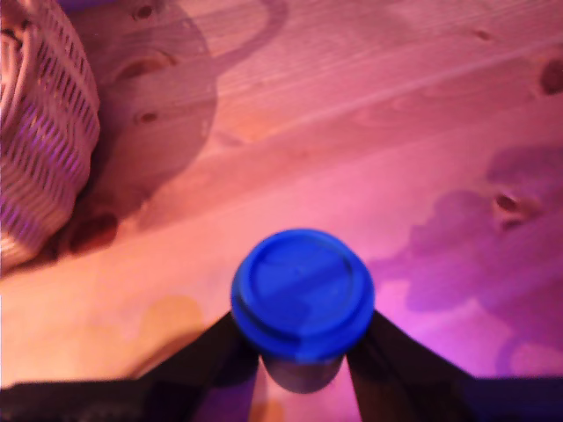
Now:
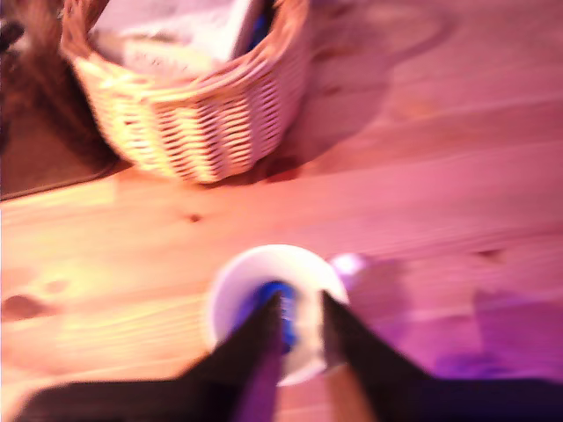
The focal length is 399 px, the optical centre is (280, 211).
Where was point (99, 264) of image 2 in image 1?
out of view
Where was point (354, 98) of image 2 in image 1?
[175, 123]
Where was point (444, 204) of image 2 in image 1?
hidden
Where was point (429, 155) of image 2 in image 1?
[271, 185]
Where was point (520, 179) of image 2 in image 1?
[372, 198]
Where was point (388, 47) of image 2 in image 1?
[211, 50]
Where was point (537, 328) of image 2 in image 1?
hidden
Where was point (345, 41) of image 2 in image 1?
[158, 48]
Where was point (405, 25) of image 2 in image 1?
[228, 20]
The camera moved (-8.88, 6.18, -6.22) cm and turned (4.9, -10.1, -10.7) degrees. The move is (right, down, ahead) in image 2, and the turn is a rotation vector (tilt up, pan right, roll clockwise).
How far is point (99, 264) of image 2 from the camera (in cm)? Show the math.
Match in image 1: out of view, so can't triangulate
Estimated depth ≈ 34.1 cm
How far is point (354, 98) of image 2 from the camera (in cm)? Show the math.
Match in image 1: (175, 123)
Lens distortion: small
With the camera's turn undone = (175, 123) rotated by (-4.9, 10.1, 10.7) degrees = (262, 149)
Parallax in x = 262 − 354 = -92 px
Pixels from centre = 262 − 280 = -18 px
Depth = (focal length × move right − pixels from centre × move ahead) ÷ parallax = (399 × (-8.88) − (-18) × (-6.22)) ÷ (-92) = (-3543.12 − 111.96) ÷ (-92) = -3655.08 ÷ (-92) = 39.7 cm
